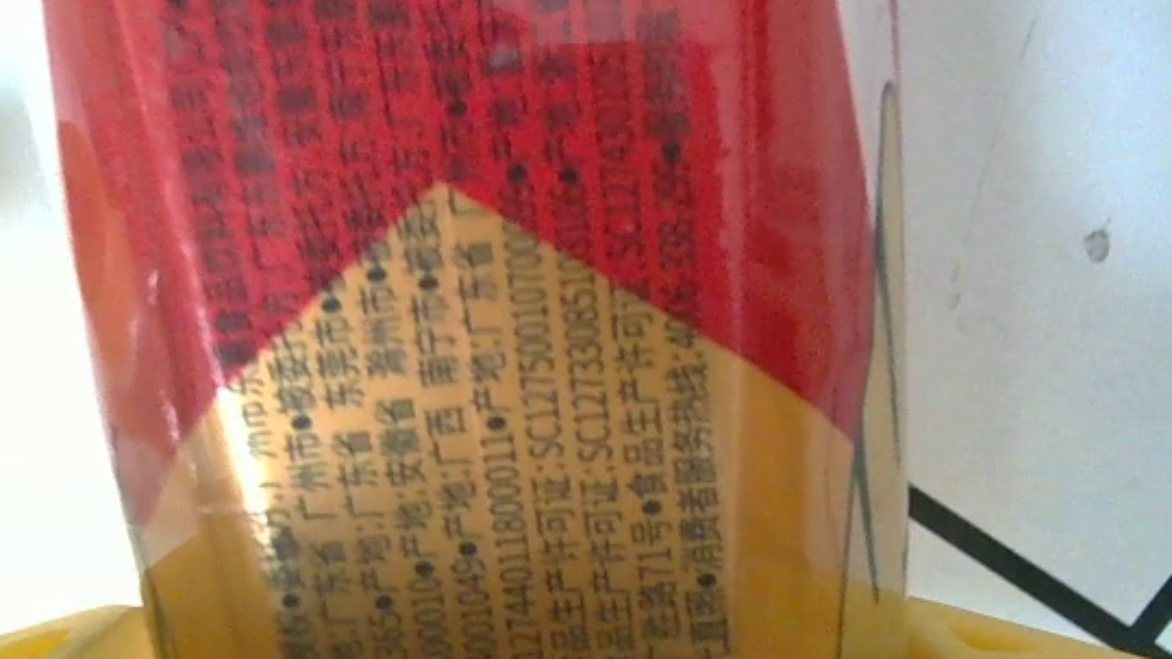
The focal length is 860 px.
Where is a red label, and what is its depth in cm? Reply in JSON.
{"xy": [559, 7], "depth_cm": 5.7}
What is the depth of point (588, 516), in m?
0.063
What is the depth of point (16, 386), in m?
0.120
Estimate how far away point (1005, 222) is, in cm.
11.2
